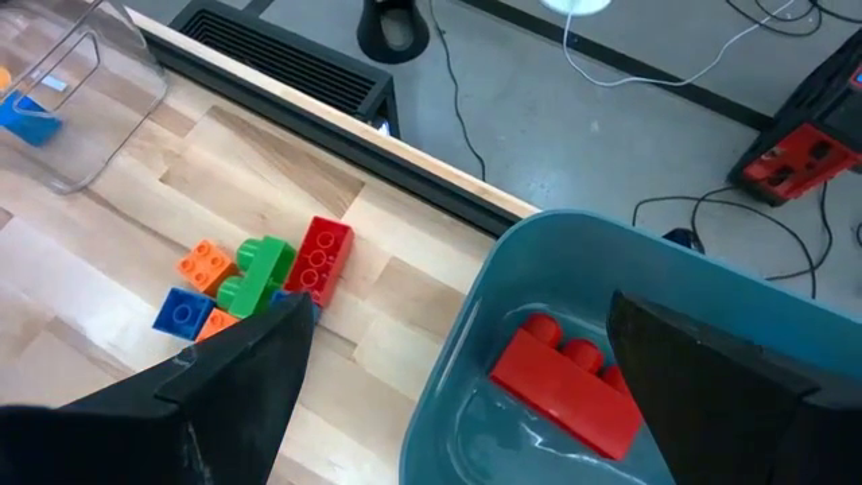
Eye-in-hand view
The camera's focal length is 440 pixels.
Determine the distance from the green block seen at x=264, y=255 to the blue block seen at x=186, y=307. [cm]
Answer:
7.0 centimetres
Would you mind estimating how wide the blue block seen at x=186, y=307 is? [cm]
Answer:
3.4 centimetres
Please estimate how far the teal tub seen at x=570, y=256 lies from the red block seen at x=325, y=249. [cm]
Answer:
18.3 centimetres
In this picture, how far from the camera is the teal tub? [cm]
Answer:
26.9 centimetres
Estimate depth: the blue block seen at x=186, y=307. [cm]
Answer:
32.2 centimetres
